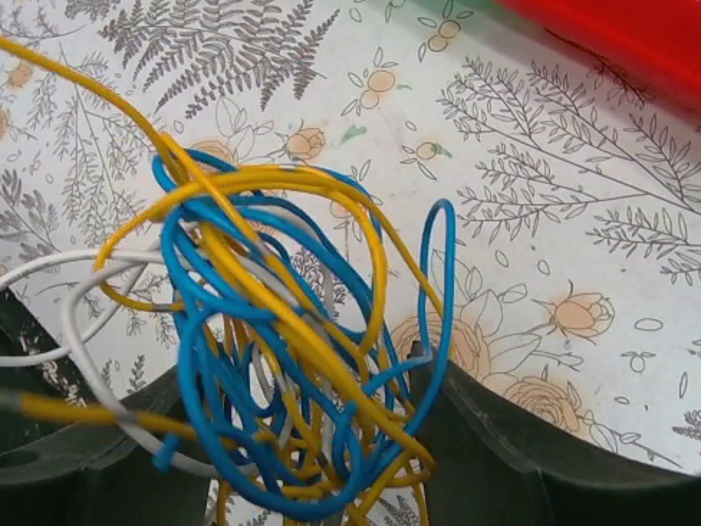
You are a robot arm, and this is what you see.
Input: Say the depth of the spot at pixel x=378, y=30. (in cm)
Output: The camera is 26.8 cm from the spot at pixel x=378, y=30.
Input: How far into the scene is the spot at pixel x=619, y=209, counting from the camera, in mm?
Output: Looks like 210 mm.
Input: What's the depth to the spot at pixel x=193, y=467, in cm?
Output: About 9.7 cm.
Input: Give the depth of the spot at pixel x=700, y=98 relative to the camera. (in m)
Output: Somewhere near 0.183 m.
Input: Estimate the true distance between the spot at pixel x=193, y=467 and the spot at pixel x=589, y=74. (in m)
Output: 0.210 m or so.
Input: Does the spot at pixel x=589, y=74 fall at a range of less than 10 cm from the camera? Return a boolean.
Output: false
